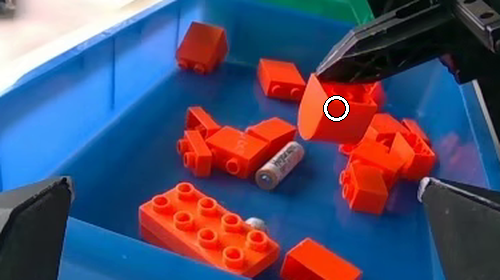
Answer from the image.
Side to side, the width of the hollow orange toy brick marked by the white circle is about 33 mm.
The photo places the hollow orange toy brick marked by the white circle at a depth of 289 mm.
